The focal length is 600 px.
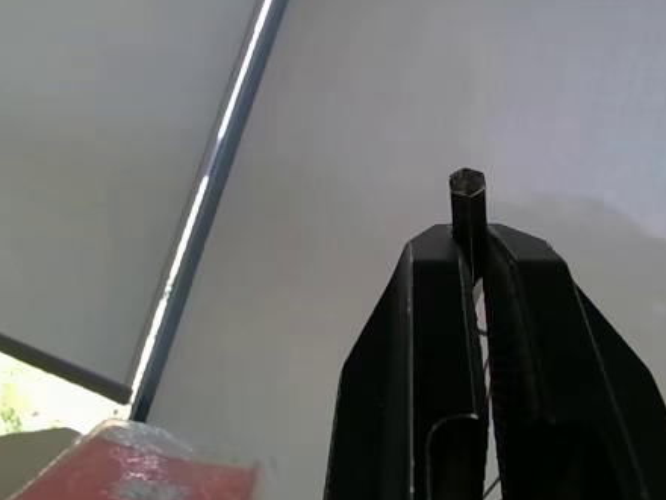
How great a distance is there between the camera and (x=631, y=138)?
61.3 centimetres

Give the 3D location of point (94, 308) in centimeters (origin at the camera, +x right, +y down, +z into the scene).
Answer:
(-32.5, 7.9, 84.9)

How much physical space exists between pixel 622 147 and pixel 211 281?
573mm

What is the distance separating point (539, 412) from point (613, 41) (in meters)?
0.69

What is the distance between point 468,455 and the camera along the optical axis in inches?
2.44

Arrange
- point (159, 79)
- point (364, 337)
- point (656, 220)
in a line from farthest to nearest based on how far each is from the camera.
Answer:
point (159, 79) > point (656, 220) > point (364, 337)

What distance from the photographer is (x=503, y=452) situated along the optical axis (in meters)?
0.07

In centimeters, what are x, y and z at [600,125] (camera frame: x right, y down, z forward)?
(29.5, -13.8, 63.2)

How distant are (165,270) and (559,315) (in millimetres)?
862

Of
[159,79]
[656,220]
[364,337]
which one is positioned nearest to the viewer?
[364,337]

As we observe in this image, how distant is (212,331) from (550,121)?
0.53 meters

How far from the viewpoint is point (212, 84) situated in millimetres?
876

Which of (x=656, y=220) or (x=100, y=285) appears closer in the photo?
(x=656, y=220)

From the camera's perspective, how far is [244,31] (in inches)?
35.11

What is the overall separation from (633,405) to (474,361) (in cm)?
1.7

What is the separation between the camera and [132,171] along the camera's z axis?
2.739ft

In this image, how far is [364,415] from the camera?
0.06 metres

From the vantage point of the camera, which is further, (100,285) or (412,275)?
(100,285)

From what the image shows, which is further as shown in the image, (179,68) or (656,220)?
(179,68)

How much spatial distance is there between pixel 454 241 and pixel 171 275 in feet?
2.74

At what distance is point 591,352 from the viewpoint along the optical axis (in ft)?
0.22

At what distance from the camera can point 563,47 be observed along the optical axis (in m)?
0.66

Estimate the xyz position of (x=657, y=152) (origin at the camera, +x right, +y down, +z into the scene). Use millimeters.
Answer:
(342, -102, 599)
